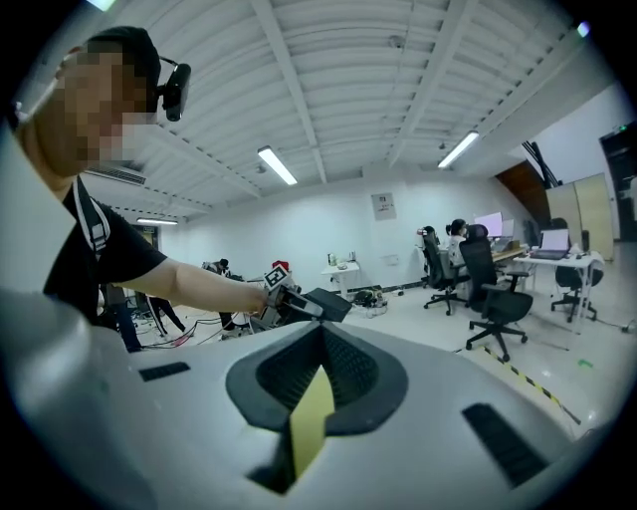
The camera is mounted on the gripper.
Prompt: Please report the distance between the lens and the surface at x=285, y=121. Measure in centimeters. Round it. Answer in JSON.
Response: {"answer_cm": 164}

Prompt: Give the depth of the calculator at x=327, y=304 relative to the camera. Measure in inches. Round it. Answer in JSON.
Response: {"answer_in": 14}

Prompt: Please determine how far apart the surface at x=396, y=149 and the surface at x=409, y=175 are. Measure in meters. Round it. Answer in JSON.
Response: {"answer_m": 0.93}

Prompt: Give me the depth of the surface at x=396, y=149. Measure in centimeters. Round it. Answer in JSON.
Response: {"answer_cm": 232}

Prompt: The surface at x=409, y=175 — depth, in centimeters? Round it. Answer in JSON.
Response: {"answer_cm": 299}

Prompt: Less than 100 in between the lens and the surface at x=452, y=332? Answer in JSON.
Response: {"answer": true}

